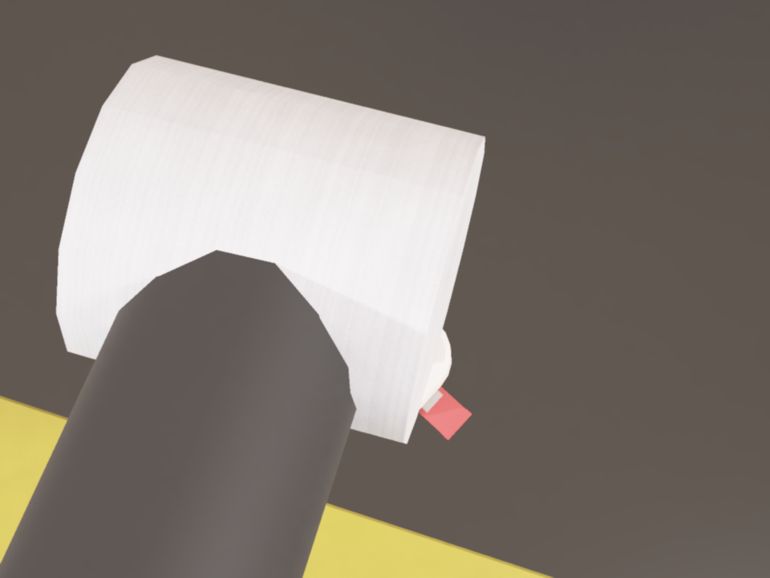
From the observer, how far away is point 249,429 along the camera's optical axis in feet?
1.107

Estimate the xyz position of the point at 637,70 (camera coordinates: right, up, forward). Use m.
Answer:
(0.400, 0.347, 2.034)

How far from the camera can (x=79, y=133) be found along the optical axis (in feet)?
6.530

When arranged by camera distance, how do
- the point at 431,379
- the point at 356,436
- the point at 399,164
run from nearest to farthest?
the point at 399,164, the point at 431,379, the point at 356,436

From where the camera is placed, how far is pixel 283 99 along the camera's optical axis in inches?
15.39

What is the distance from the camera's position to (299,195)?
1.199 feet

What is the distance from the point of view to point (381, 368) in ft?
1.205

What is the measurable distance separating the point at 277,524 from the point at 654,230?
5.465 ft

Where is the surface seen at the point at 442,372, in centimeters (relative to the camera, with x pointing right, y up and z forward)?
(2.4, -3.5, 54.3)

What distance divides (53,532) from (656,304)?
5.403 ft

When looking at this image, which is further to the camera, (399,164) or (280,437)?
(399,164)

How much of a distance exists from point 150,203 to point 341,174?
55 mm

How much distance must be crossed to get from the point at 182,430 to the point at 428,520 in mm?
1479

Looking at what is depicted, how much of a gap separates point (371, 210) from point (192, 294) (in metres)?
0.056

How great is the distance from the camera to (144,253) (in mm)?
367

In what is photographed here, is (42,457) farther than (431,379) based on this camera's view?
Yes

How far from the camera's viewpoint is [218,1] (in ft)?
6.814

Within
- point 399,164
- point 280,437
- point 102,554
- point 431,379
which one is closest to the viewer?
point 102,554

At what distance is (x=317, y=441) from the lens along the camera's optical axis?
1.159 ft

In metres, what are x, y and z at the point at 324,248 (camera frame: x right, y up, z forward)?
(-0.017, 0.011, 0.361)

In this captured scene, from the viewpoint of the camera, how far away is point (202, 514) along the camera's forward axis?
1.055ft

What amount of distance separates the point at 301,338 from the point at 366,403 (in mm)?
33
